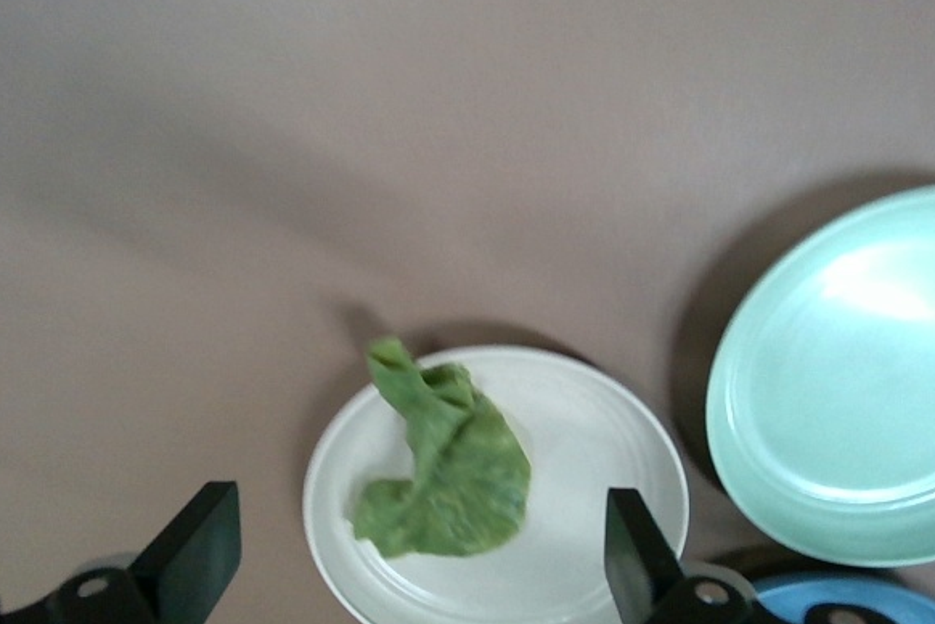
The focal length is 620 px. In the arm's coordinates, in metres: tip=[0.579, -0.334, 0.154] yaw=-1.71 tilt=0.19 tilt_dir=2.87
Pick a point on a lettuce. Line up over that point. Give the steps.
Lettuce: pixel (442, 455)
Spot straight below the gripper: (448, 325)
Gap right in the picture: about -0.004 m
Gap up in the picture: about -0.061 m
Picture right, in the arm's axes = (cos(yaw), sin(yaw)) = (cos(-1.71), sin(-1.71)) = (-0.139, -0.990)
Picture up, in the arm's axes = (-sin(yaw), cos(yaw)) = (0.990, -0.139)
Move = gap right * picture right + gap up * picture up = -0.004 * (-0.139, -0.990) + (-0.061) * (0.990, -0.139) = (-0.060, 0.012) m
Goal = tip + move = (0.579, -0.334) + (-0.060, 0.012) = (0.519, -0.322) m
Distance to move = sqrt((-0.060)^2 + 0.012^2) = 0.061 m
Lined up already (within 0.02 m)? 0.061 >= 0.02, so no
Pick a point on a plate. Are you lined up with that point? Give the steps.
Plate: pixel (587, 565)
Spot straight below the gripper: (448, 325)
Gap right in the picture: about 0.072 m
Gap up in the picture: about -0.136 m
Picture right, in the arm's axes = (cos(yaw), sin(yaw)) = (cos(-1.71), sin(-1.71)) = (-0.139, -0.990)
Picture up, in the arm's axes = (-sin(yaw), cos(yaw)) = (0.990, -0.139)
Move = gap right * picture right + gap up * picture up = 0.072 * (-0.139, -0.990) + (-0.136) * (0.990, -0.139) = (-0.145, -0.052) m
Goal = tip + move = (0.579, -0.334) + (-0.145, -0.052) = (0.434, -0.386) m
Distance to move = sqrt((-0.145)^2 + (-0.052)^2) = 0.154 m
Lined up (within 0.02 m)? 0.154 >= 0.02, so no
